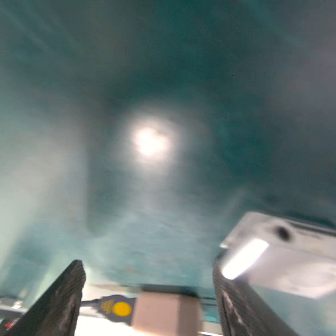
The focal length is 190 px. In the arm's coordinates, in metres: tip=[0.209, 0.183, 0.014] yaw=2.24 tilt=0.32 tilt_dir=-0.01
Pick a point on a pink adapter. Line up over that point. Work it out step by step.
Pink adapter: pixel (164, 314)
Spot straight below the gripper: (150, 256)
Gap right in the image: about 0.012 m
Gap up in the image: about -0.049 m
Image right, in the arm's axes = (cos(yaw), sin(yaw)) = (cos(2.24), sin(2.24)) = (-0.620, 0.784)
Image up, in the arm's axes = (-sin(yaw), cos(yaw)) = (-0.784, -0.620)
Move = gap right * image right + gap up * image up = 0.012 * (-0.620, 0.784) + (-0.049) * (-0.784, -0.620) = (0.031, 0.040) m
New position = tip + move = (0.209, 0.183) + (0.031, 0.040) = (0.240, 0.223) m
Distance to move = sqrt(0.031^2 + 0.040^2) = 0.051 m
Already lined up (within 0.02 m)? 0.051 >= 0.02, so no
